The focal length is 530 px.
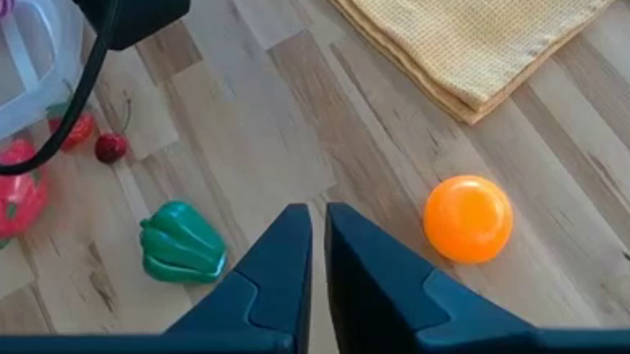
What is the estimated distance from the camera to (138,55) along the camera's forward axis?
0.412m

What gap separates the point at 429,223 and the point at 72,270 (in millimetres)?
249

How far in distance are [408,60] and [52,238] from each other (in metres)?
0.296

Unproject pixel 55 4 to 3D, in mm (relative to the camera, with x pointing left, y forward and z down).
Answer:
(219, 417, -146)

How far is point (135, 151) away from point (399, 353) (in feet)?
1.177

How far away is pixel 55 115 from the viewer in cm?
37.5

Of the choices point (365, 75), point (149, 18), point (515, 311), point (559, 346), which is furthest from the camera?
point (365, 75)

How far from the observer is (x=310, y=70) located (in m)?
0.408

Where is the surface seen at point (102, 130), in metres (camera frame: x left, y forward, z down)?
(0.165, 0.394, -0.036)

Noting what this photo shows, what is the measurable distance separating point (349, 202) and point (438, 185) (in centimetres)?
6.4

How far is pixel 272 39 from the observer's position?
0.415m

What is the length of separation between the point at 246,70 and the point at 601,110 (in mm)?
263

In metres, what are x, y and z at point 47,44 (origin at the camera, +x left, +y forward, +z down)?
(0.224, 0.416, -0.111)

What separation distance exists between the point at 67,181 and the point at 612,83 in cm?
41.2

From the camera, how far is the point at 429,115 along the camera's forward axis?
398 millimetres

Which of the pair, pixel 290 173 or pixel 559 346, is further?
pixel 290 173

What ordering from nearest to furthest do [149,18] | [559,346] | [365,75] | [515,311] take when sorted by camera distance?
[559,346], [149,18], [515,311], [365,75]

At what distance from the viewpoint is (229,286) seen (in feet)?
0.231

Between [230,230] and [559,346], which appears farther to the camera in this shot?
[230,230]

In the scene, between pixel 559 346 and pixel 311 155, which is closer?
pixel 559 346

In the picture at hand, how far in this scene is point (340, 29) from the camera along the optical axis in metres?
0.417

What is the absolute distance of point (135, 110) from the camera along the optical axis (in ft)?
1.308

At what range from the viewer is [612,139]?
0.392 m
